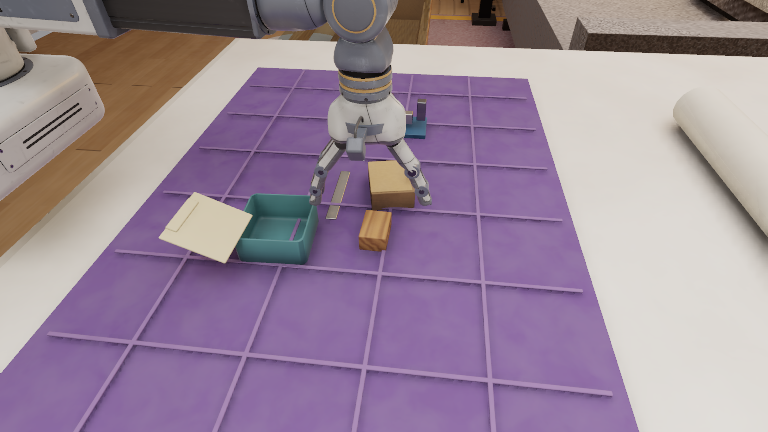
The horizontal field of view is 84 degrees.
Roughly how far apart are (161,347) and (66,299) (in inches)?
6.80

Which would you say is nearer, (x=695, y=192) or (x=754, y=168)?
(x=754, y=168)

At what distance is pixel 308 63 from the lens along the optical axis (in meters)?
1.181

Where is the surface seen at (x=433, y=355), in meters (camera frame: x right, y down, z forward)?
(0.058, 0.163, 0.500)

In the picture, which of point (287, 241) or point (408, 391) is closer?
point (408, 391)

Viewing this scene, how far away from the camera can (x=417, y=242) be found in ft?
2.097

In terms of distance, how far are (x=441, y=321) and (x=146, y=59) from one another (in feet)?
11.212

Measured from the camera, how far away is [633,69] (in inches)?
44.76

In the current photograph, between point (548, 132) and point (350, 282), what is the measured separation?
0.568m

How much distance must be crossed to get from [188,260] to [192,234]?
88 millimetres

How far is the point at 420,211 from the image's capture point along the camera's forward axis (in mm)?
687

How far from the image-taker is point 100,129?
2.380 m

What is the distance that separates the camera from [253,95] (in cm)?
100.9

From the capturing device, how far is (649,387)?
18.95 inches

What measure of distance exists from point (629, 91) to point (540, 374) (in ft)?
2.782

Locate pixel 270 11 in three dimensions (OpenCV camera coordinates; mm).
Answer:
(-110, -199, 416)

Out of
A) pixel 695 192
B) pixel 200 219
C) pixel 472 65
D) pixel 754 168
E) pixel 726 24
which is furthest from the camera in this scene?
pixel 726 24

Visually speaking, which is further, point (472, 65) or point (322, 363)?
point (472, 65)

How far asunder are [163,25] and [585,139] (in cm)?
77.4

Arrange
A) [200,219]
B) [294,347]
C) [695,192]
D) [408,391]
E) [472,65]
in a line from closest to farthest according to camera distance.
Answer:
[408,391] < [294,347] < [200,219] < [695,192] < [472,65]

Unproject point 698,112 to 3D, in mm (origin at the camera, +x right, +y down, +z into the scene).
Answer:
(603, -198, 820)

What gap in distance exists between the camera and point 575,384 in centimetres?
47.2

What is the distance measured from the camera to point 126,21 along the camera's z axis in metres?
0.454
